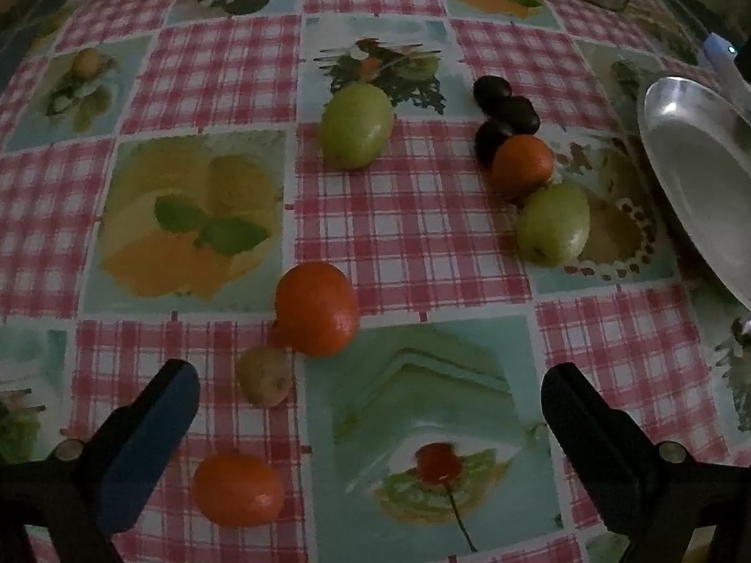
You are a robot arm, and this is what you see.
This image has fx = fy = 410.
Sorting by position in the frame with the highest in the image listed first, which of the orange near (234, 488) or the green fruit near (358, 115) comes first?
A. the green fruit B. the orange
A.
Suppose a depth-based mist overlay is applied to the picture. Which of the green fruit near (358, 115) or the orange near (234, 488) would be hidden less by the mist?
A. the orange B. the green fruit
A.
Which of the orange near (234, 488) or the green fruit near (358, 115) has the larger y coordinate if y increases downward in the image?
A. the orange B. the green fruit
A.
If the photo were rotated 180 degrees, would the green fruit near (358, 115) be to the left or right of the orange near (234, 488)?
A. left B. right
A.
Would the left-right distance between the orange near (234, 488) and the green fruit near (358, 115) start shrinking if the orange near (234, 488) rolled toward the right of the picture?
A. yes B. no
A.
